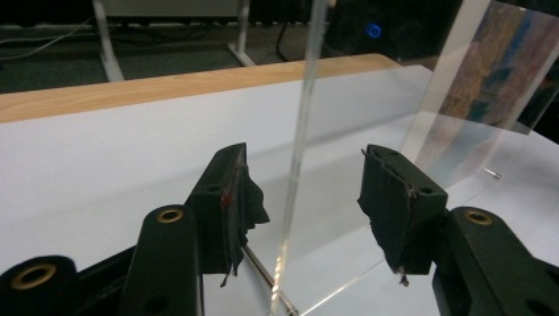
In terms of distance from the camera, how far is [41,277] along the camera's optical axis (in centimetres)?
5.5

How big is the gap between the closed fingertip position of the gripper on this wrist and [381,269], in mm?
163

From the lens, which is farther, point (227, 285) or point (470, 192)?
point (470, 192)

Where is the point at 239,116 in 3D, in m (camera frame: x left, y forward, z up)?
(0.049, 0.348, 0.051)

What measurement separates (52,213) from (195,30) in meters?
2.150

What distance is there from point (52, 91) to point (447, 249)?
0.427 metres

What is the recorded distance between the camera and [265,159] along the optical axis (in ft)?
0.990

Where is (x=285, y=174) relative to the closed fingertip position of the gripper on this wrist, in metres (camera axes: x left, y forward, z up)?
(0.004, 0.179, -0.009)

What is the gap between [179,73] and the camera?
5.451 ft

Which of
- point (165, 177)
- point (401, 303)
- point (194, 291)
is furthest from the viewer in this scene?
point (165, 177)

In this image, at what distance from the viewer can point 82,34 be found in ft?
5.574

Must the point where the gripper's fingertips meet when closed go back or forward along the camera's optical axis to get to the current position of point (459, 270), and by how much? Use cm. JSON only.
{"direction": "back", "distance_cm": 4.8}

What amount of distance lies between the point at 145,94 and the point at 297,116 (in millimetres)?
202

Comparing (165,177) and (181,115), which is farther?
(181,115)

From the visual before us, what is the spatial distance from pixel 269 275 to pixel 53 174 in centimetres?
19.8

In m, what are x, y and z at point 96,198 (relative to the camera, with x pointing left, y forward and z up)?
(0.148, 0.231, -0.032)

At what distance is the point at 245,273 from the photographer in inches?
8.28

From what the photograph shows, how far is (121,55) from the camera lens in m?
1.664

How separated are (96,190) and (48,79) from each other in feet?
5.087

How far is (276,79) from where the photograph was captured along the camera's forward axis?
0.477m

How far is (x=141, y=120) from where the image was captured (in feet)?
1.015

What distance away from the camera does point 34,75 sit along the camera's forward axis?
1377 millimetres

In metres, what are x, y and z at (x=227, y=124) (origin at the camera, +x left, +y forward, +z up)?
(0.060, 0.332, 0.039)

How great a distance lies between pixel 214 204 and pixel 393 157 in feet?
0.198

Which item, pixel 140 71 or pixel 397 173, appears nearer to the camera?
pixel 397 173

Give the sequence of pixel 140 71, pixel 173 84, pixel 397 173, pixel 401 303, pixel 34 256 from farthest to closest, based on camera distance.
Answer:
pixel 140 71
pixel 173 84
pixel 401 303
pixel 34 256
pixel 397 173

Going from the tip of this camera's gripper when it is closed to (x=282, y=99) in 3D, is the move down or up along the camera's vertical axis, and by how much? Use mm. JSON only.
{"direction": "up", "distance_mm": 89}
